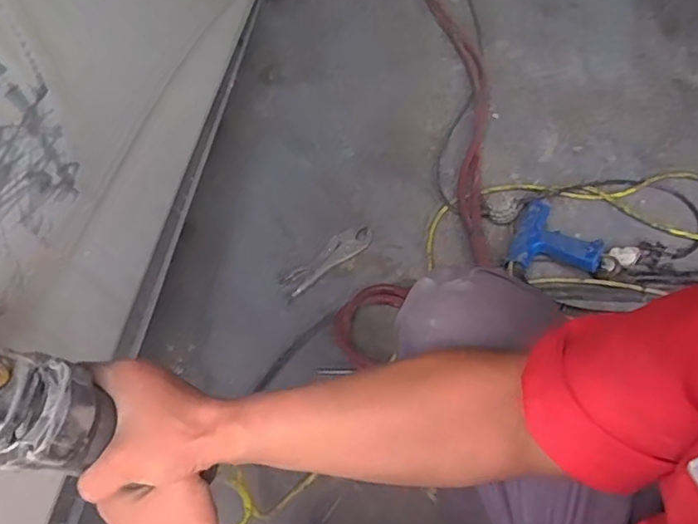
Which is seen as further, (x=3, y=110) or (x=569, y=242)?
(x=569, y=242)

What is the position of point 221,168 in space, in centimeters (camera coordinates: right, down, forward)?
(-25.3, -18.4, 111.5)

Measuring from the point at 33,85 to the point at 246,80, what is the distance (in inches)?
34.54

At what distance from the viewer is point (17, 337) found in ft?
1.560

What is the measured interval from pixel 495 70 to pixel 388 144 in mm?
309

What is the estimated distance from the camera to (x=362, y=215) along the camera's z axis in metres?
1.117

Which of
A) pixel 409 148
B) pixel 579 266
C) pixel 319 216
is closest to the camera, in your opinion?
pixel 579 266

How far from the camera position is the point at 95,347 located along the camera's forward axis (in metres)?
0.585

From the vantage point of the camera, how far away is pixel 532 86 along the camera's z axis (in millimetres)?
1302

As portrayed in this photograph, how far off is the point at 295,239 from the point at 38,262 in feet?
1.998

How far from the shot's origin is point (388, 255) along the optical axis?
41.78 inches

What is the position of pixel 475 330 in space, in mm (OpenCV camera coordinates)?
(100, 54, 452)

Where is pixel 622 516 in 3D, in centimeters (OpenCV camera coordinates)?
(19.5, 18.1, 41.1)

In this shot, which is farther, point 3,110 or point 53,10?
point 53,10

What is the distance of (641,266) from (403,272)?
1.357ft

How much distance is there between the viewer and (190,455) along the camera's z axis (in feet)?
1.246

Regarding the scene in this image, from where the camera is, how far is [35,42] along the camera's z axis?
1.460 ft

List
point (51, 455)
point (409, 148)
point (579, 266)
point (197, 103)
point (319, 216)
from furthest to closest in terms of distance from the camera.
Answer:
point (409, 148) → point (319, 216) → point (579, 266) → point (197, 103) → point (51, 455)

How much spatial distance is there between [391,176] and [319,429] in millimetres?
844

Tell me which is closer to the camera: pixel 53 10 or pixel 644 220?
pixel 53 10

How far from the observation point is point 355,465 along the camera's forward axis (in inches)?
15.91

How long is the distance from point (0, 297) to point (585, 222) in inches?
38.50

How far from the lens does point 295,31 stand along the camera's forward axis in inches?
52.97
